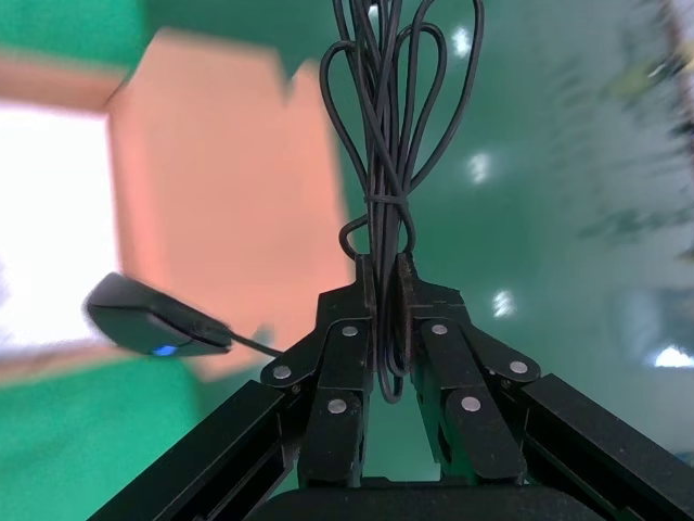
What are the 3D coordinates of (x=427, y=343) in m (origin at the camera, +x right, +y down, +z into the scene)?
(0.019, 0.019, 0.110)

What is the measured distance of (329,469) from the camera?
0.076 meters

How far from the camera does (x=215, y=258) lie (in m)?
0.456

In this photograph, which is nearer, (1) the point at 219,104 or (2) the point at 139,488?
(2) the point at 139,488

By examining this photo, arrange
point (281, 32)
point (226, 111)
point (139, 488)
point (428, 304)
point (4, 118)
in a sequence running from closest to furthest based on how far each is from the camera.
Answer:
1. point (139, 488)
2. point (428, 304)
3. point (4, 118)
4. point (226, 111)
5. point (281, 32)

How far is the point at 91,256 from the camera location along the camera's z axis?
16.77 inches

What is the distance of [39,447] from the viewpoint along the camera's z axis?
37.7 cm

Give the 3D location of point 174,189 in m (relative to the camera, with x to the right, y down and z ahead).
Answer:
(-0.159, -0.065, 0.439)

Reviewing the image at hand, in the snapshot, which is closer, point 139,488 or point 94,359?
point 139,488

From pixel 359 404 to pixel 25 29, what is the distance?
495 millimetres

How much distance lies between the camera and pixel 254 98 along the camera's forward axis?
512 mm

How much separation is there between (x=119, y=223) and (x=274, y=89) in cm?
22.2

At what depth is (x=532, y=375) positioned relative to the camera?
99mm

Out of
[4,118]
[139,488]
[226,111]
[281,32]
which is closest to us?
[139,488]

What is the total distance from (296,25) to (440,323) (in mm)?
651

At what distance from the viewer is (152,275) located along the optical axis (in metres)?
0.418

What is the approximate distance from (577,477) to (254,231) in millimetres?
432

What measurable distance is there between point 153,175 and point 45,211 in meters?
0.094

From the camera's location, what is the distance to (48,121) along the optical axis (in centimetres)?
41.8

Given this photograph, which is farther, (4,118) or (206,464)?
(4,118)

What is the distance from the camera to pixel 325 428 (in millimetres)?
85

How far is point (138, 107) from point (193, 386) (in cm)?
26.9

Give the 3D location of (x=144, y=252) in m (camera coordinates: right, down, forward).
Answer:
(-0.179, -0.007, 0.422)
